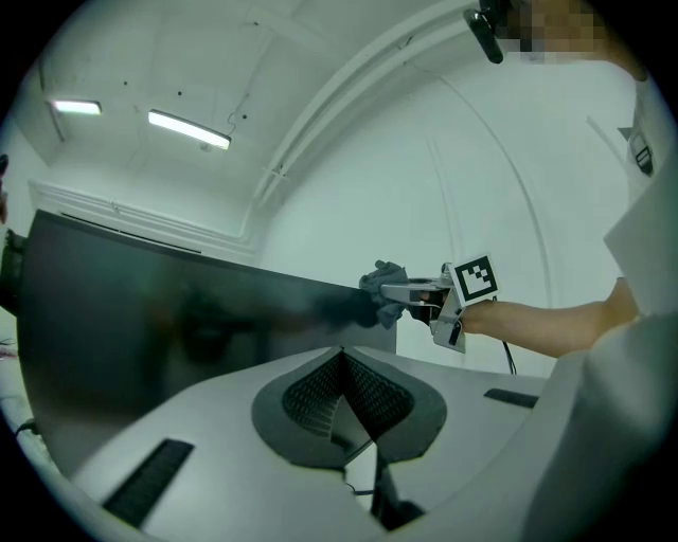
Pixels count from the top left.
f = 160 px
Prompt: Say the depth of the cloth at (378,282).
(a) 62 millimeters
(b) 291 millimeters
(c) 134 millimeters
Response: (b) 291 millimeters

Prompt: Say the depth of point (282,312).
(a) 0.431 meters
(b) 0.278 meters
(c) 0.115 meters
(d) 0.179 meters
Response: (d) 0.179 meters

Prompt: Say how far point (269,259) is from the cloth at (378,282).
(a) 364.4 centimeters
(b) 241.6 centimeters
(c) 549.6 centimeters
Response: (b) 241.6 centimeters

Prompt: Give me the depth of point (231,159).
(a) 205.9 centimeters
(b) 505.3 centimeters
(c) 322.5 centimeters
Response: (a) 205.9 centimeters

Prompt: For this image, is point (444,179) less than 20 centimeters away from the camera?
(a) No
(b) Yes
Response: (a) No

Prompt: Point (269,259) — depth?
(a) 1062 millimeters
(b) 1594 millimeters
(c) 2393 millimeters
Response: (c) 2393 millimeters

